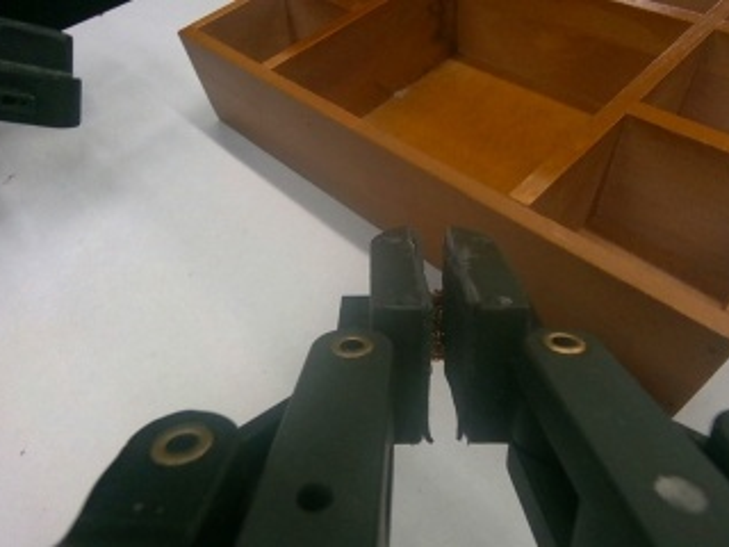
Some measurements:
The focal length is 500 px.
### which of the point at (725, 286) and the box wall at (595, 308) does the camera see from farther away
The point at (725, 286).

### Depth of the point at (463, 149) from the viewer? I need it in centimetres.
23.2 centimetres.

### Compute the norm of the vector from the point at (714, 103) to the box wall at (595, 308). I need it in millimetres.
126 millimetres.

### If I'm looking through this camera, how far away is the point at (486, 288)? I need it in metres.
0.080 metres.

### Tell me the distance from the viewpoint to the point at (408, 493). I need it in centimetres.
14.8 centimetres.

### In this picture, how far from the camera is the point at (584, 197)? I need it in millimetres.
174 millimetres.

